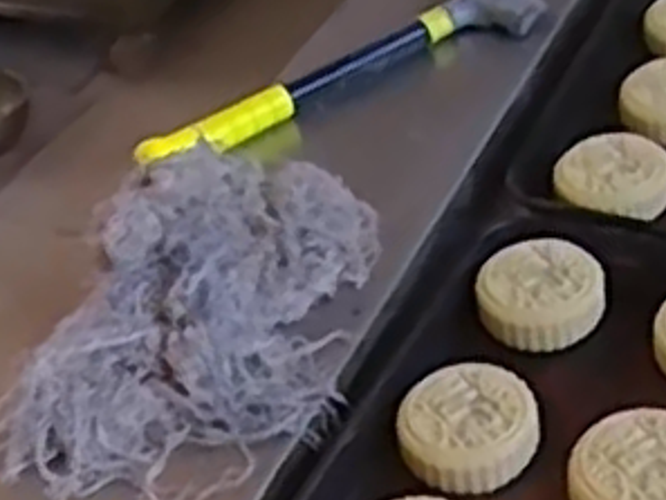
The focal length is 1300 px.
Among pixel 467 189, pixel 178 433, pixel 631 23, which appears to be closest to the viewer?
pixel 178 433

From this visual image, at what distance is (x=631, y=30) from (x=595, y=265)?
251 millimetres

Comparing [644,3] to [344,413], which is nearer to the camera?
[344,413]

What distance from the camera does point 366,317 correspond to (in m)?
0.738

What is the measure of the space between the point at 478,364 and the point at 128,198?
0.721 ft

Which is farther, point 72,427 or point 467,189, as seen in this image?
point 467,189

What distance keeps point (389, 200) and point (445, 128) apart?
102mm

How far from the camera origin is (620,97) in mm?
873

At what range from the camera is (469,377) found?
692 mm

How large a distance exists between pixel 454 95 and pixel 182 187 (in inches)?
9.73

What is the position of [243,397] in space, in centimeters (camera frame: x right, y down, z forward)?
(-4.7, 7.7, 68.3)

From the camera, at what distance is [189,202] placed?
0.743 m

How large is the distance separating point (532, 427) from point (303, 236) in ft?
0.553

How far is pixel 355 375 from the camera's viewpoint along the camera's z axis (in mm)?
712

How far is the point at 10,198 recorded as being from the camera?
8.158ft

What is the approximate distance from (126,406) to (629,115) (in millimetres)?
392

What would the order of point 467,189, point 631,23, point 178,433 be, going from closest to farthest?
1. point 178,433
2. point 467,189
3. point 631,23

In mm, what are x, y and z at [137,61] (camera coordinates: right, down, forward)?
(-399, -385, 2655)

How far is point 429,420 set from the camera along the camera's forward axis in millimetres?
674

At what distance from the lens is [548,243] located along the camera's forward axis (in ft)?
2.512

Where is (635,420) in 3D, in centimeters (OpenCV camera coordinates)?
(15.0, 8.4, 65.1)

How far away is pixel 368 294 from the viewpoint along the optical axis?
750 millimetres

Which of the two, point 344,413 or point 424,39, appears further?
point 424,39
